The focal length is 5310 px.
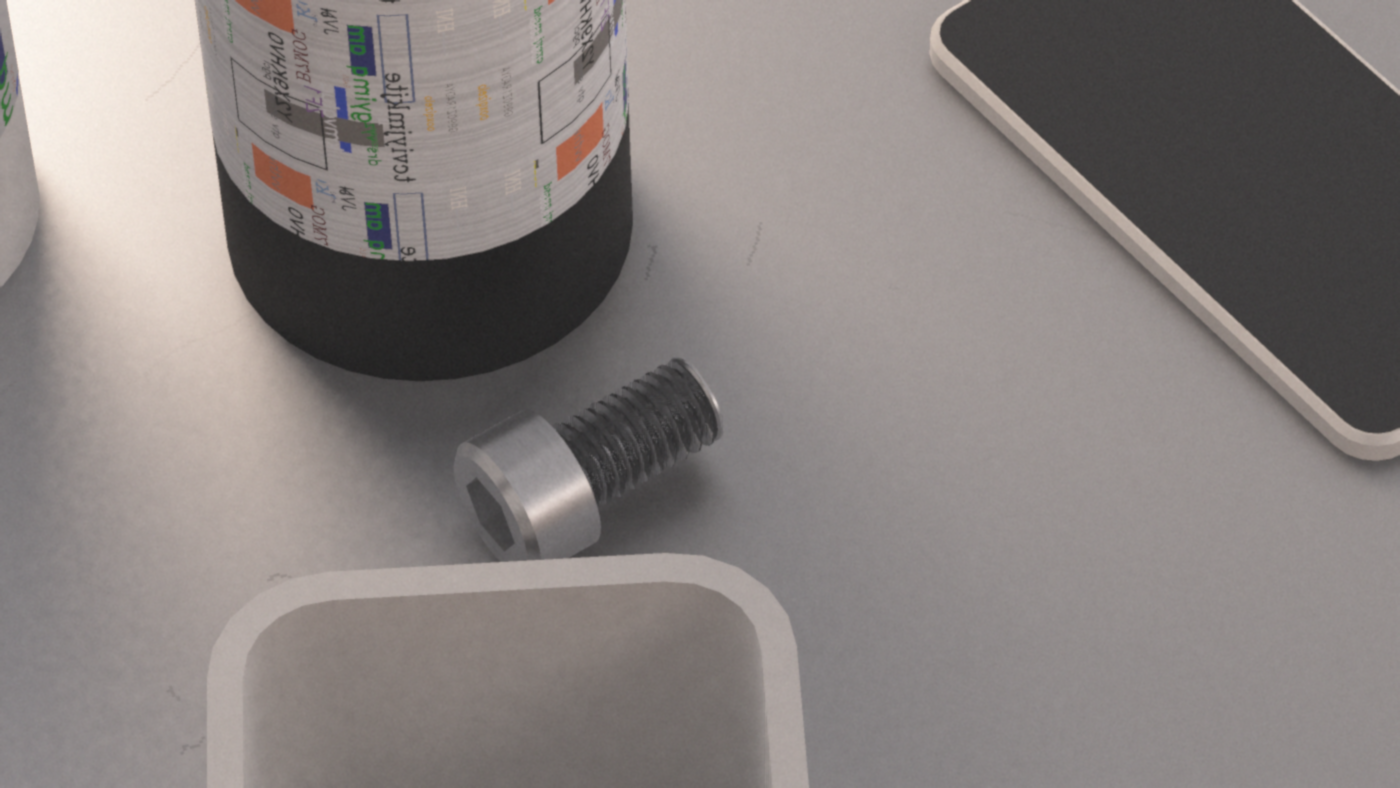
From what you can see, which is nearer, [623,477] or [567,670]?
[567,670]

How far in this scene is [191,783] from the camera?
1059mm

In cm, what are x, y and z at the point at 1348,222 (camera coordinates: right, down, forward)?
(13.8, -3.7, 113.4)

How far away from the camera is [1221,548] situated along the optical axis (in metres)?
1.09

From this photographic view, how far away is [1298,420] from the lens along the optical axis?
1112mm

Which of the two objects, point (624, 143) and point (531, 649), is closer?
point (531, 649)

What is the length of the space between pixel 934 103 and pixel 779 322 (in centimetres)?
7.1

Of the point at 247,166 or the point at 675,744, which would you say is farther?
the point at 247,166

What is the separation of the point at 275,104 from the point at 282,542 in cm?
9.4

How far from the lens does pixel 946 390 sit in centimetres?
111.8

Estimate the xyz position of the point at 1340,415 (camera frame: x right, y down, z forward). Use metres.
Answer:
(0.133, 0.004, 1.102)

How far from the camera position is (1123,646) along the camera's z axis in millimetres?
1076

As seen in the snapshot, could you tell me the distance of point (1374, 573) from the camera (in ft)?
3.57

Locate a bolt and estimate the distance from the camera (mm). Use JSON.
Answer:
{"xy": [580, 462], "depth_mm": 1078}

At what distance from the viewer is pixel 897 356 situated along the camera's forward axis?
1.12 m

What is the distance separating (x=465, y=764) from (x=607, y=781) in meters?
0.03

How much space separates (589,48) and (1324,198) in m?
0.17

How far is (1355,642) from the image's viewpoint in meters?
1.08
